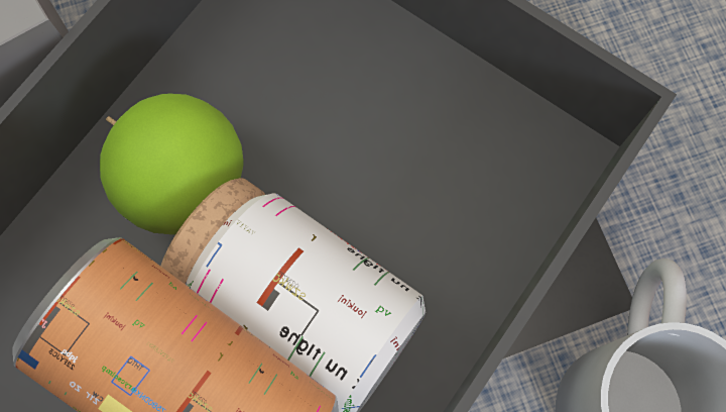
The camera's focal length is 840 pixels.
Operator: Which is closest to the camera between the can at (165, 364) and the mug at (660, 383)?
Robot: Pretty sure it's the can.
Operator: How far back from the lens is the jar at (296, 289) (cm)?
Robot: Around 37.9 centimetres.
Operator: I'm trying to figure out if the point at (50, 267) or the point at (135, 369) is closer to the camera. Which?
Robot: The point at (135, 369) is closer.
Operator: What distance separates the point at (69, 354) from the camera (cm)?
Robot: Close to 32.3 centimetres.
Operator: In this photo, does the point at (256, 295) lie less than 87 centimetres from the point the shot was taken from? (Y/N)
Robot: Y
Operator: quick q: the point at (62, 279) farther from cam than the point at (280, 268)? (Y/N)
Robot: N
